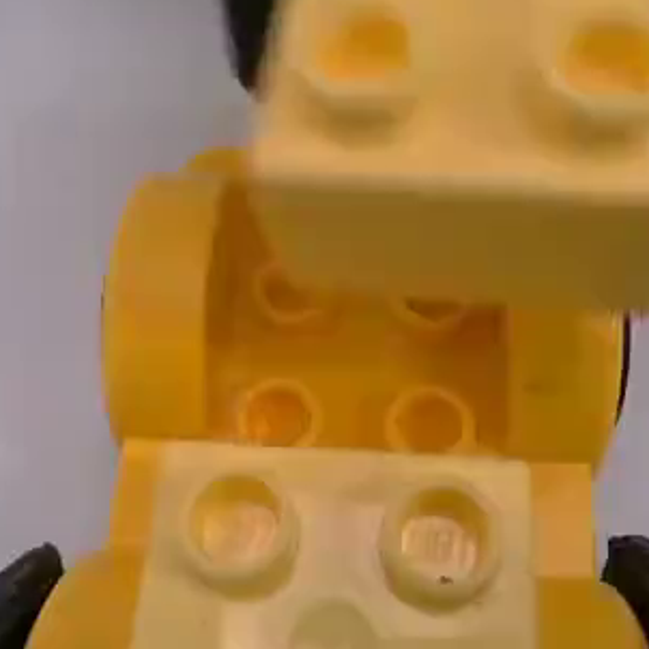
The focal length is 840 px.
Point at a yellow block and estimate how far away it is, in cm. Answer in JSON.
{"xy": [222, 349], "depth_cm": 9.5}
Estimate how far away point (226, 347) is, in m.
0.10
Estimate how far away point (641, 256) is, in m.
0.06
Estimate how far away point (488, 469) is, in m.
0.07
